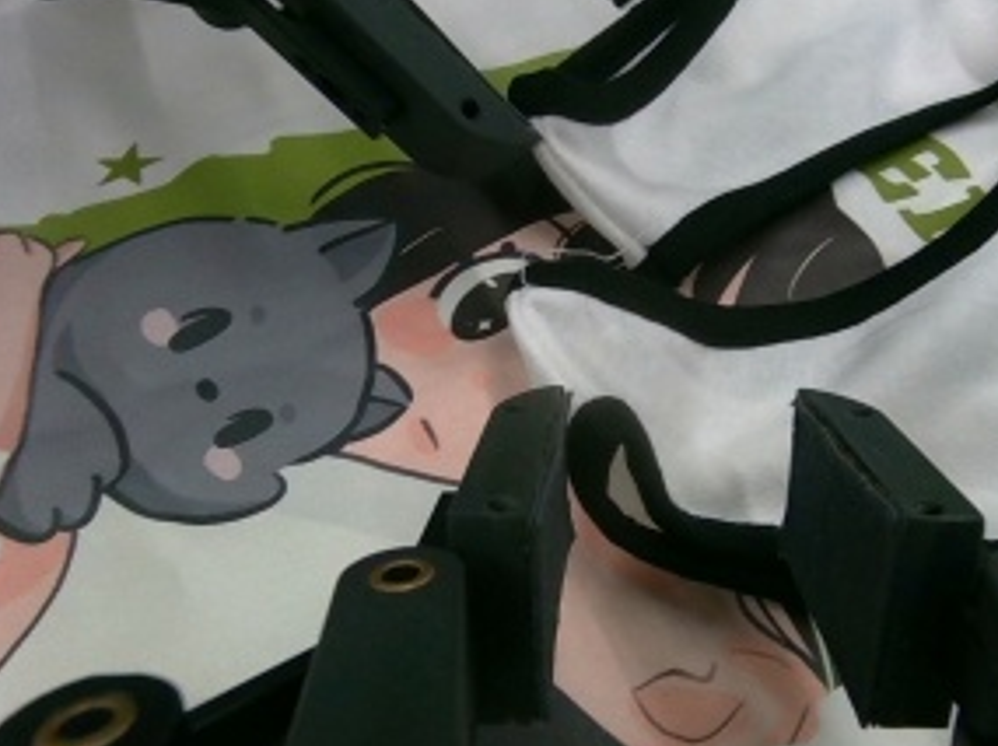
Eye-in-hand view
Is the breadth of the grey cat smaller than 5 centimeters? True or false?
false
